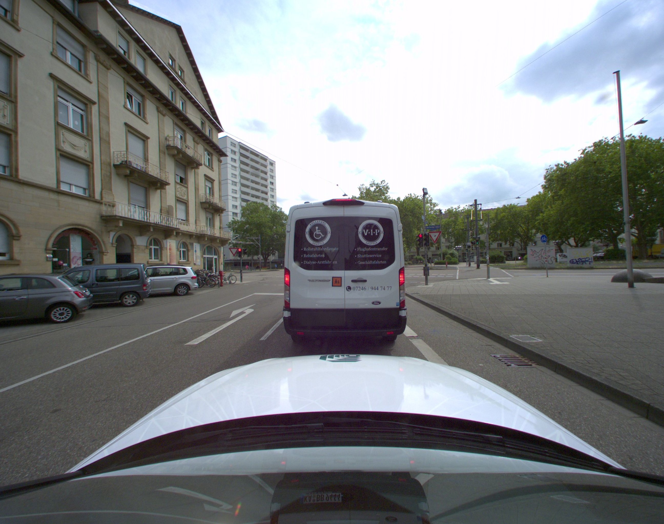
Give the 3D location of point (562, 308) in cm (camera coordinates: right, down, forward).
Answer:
(572, 120, 630)

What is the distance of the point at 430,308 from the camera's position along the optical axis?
7.85m

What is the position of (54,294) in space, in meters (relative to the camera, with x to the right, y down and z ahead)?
(-8.60, 1.03, 7.56)

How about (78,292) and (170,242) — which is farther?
(170,242)

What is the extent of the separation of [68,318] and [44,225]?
8.52m

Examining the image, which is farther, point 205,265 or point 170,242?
point 205,265

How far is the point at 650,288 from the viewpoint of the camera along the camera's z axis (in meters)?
8.38

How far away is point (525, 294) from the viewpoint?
866 centimetres

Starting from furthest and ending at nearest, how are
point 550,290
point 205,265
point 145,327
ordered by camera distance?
1. point 205,265
2. point 550,290
3. point 145,327

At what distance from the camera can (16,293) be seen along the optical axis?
7.14 meters

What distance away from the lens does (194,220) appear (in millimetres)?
25505

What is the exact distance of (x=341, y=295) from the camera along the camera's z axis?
3870 mm

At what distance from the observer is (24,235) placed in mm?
11574

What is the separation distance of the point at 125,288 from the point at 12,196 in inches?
284

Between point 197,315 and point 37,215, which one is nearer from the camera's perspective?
point 197,315

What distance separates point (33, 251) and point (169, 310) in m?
8.80

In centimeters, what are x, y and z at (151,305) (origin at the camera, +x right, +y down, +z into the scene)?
(-808, 192, 1086)

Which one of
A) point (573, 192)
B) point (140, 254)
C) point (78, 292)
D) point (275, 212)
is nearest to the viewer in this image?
point (78, 292)

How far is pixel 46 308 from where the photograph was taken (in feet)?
24.4

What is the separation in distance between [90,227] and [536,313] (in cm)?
2129

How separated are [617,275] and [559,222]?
44381mm

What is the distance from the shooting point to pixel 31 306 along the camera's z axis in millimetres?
7249

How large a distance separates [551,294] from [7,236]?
72.9 ft
